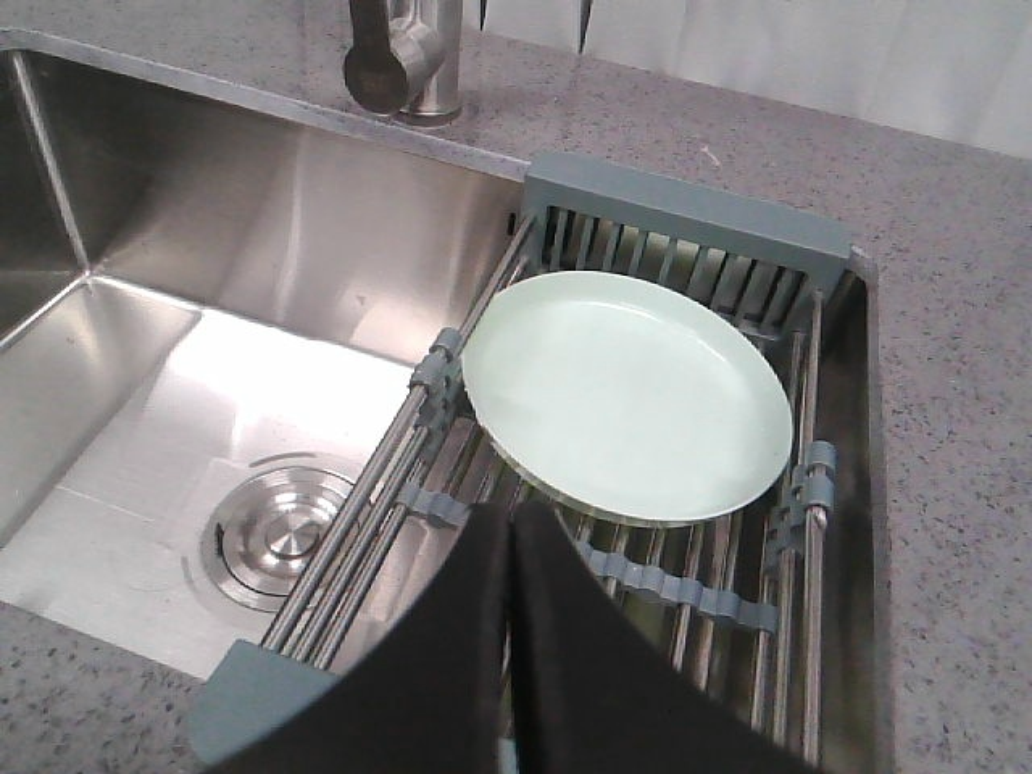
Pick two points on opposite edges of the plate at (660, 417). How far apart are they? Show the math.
Physical span ≈ 16.6 cm
Endpoints: (477, 326), (776, 475)
Span in the image = √((776 − 477)² + (475 − 326)²) = 334 px
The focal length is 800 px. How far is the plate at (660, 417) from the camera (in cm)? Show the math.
Depth = focal length × physical span ÷ span in the image = 800 × 16.6 ÷ 334 = 39.8 cm
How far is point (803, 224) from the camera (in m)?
0.46
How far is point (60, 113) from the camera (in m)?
0.56
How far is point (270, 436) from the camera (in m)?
0.55
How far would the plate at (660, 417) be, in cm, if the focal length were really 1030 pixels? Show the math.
Depth = focal length × physical span ÷ span in the image = 1030 × 16.6 ÷ 334 = 51.2 cm
